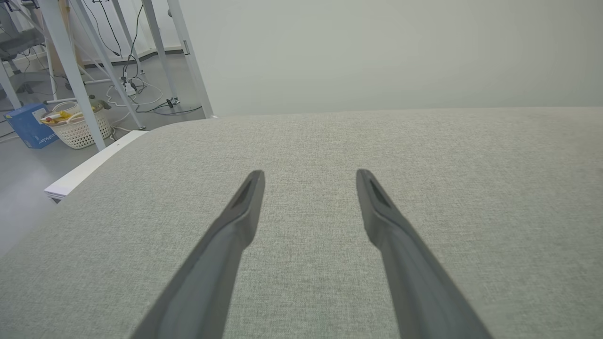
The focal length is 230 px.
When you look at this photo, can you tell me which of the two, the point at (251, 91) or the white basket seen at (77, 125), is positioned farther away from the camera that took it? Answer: the white basket seen at (77, 125)
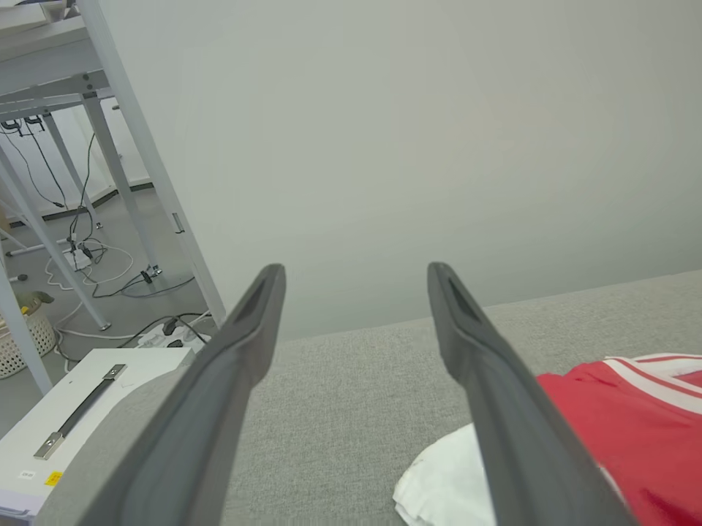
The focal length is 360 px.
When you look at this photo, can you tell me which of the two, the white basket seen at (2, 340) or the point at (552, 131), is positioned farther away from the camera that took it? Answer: the white basket seen at (2, 340)
